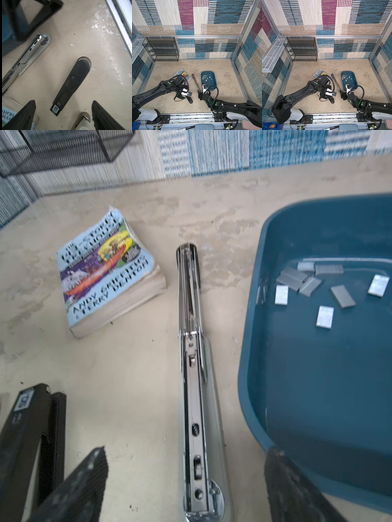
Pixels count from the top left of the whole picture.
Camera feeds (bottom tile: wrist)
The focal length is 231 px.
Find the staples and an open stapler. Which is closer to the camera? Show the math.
Staples: pixel (342, 296), depth ≈ 23.0 cm
Open stapler: pixel (195, 413), depth ≈ 17.5 cm
Comparison: 17.5 < 23.0
Closer to the camera: open stapler
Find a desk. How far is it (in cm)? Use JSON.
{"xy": [110, 361], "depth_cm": 25.7}
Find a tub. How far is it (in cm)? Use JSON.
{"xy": [359, 413], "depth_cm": 17.2}
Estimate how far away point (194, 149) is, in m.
0.508
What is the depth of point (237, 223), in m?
0.362
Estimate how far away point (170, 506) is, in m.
0.167
